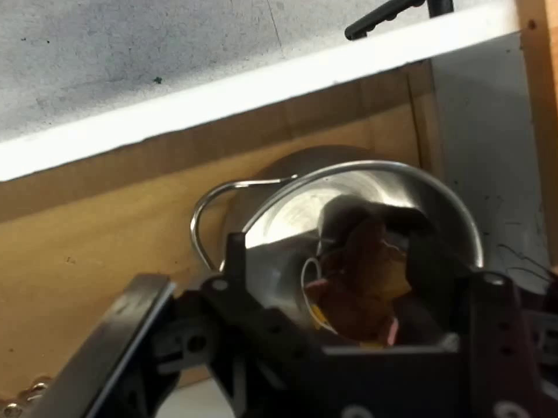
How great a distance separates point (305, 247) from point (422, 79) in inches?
4.02

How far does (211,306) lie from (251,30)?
67.5 cm

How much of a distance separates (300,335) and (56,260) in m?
0.17

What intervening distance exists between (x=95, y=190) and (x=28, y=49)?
59.2cm

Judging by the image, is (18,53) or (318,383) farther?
(18,53)

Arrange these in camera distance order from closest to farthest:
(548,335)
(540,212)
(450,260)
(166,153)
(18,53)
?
(548,335) < (450,260) < (540,212) < (166,153) < (18,53)

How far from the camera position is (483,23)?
0.471ft

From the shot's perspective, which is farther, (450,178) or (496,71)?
(450,178)

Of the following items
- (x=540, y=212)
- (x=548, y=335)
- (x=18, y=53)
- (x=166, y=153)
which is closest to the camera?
(x=548, y=335)

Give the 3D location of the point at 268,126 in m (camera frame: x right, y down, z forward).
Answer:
(-0.006, -0.041, 0.213)

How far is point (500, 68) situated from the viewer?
0.16 metres

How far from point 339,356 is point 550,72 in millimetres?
115

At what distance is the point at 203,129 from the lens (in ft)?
0.69

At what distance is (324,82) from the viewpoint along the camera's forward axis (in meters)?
0.14

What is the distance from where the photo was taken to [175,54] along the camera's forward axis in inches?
27.27

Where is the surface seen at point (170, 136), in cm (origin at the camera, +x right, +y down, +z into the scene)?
(-5.4, -3.6, 20.7)

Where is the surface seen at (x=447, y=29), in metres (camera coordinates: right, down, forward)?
(0.055, -0.059, 0.143)

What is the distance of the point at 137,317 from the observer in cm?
10.0

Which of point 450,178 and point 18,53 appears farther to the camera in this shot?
point 18,53

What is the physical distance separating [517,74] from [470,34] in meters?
0.02

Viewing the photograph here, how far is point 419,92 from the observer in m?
0.21

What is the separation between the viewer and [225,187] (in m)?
0.22

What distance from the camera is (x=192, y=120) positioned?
0.14 m
